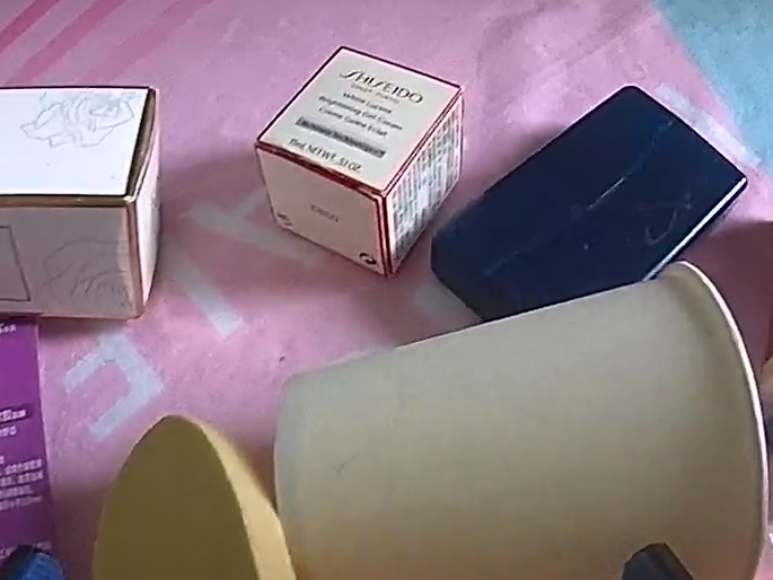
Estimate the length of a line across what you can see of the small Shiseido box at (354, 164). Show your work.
Actual span ≈ 5.6 cm
Opposite edges: (317, 245), (402, 65)
Span in pixels = √((402 - 317)² + (245 - 65)²) = 199 px
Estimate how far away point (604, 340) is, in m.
0.12
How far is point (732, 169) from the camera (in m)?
0.18
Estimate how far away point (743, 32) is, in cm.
22.8
